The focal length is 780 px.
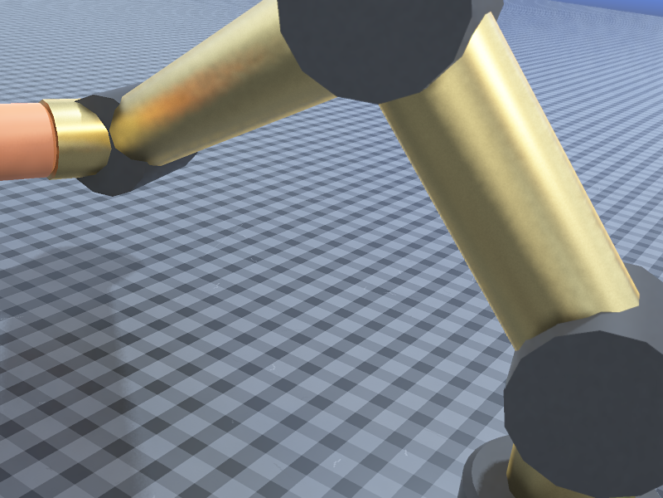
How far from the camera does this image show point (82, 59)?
57.43 inches

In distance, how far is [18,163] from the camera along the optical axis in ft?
1.82

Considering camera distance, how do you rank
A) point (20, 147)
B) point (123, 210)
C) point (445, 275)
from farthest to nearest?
point (123, 210) → point (445, 275) → point (20, 147)

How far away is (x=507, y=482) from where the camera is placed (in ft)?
1.26

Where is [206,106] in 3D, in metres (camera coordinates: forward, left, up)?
(0.448, 0.072, 0.082)

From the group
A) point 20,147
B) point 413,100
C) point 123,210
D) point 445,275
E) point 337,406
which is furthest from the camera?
point 123,210

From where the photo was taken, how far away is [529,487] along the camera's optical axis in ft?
1.19

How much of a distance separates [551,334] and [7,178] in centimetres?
41.7

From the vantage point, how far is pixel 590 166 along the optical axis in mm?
1125

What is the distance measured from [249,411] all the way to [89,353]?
0.397 feet

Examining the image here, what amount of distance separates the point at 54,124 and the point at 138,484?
0.28 m

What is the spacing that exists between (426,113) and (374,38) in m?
0.04

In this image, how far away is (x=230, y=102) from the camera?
42.7 cm

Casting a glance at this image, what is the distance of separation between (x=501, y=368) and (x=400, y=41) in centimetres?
32.3

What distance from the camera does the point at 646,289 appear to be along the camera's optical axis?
35.5 cm

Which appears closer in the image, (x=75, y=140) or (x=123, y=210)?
(x=75, y=140)

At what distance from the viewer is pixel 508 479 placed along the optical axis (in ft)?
1.26

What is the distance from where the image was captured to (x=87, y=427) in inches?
17.53

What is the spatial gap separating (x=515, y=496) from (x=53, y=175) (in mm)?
403

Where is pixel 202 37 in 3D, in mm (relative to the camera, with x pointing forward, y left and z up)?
(1872, 310, 508)

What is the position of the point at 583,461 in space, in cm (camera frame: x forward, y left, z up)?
(32.9, -10.6, -9.0)

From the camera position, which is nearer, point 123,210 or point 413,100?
point 413,100
